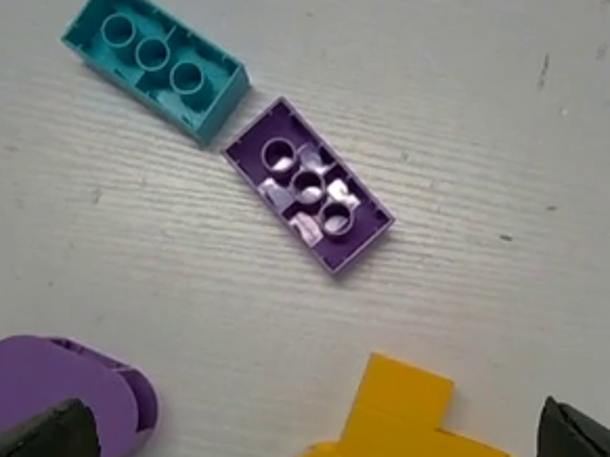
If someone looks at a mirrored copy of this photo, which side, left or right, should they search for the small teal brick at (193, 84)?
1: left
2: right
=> 2
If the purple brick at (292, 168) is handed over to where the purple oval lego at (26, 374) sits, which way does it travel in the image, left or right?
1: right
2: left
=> 2
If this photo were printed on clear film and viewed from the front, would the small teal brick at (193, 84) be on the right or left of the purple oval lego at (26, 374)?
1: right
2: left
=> 1
